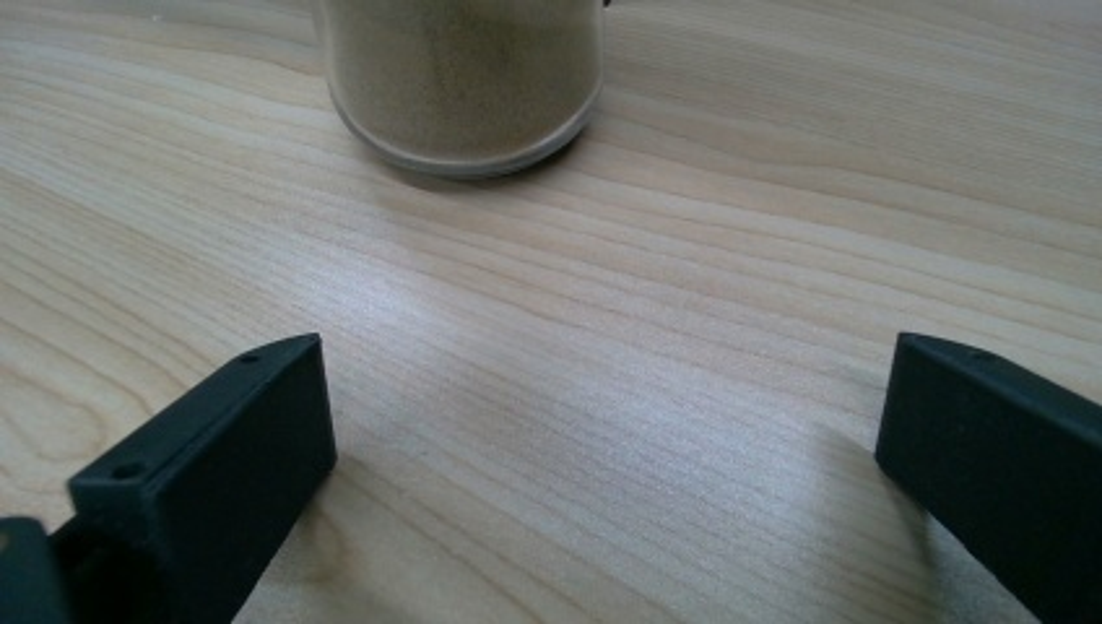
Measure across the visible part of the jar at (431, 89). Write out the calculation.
Actual size ≈ 7.3 cm
Edge pixels: (328, 89), (599, 89)
Apparent size = 599 - 328 = 271 px
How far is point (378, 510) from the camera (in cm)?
10.0
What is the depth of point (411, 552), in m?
0.096
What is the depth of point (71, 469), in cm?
10.4
